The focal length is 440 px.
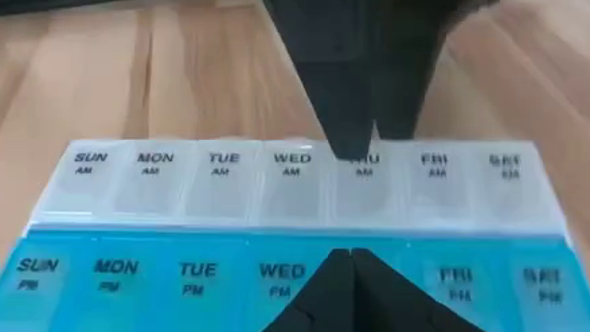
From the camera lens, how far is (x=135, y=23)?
0.31 metres

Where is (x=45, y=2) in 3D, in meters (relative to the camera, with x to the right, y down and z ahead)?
(-0.181, -0.118, 0.326)

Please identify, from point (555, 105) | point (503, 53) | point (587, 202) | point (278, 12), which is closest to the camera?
point (278, 12)

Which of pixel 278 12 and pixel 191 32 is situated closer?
pixel 278 12

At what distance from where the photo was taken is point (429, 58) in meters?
0.19

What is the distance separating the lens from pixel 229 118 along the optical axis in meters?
0.23

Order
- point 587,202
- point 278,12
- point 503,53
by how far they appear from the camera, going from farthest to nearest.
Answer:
point 503,53 > point 587,202 > point 278,12

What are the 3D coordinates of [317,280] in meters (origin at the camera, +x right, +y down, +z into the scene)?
(0.004, 0.022, 0.084)

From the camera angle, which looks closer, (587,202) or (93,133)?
(587,202)

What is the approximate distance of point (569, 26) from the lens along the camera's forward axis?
0.926 feet

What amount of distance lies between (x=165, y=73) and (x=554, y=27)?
0.814ft

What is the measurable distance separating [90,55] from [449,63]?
8.71 inches

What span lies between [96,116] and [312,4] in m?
0.15

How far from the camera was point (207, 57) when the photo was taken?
0.899 ft

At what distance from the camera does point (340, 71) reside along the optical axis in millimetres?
143

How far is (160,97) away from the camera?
0.815 ft

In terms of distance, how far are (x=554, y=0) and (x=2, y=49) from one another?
37.5 centimetres

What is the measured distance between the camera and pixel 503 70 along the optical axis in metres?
0.25

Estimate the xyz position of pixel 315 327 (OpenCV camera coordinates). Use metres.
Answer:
(0.003, 0.024, 0.065)

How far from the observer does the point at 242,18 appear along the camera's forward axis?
0.30 m

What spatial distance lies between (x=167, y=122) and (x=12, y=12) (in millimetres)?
186

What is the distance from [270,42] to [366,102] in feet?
0.51

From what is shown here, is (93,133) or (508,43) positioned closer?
(93,133)
